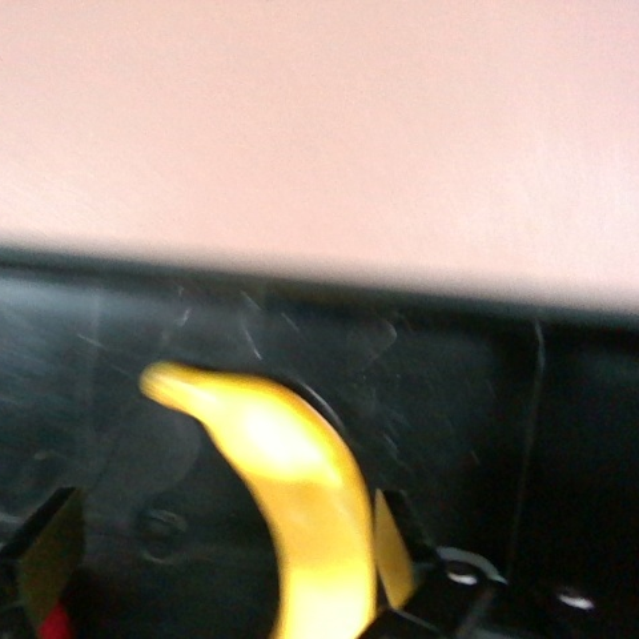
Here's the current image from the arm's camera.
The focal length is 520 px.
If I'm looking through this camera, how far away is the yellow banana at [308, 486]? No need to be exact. 7 in.
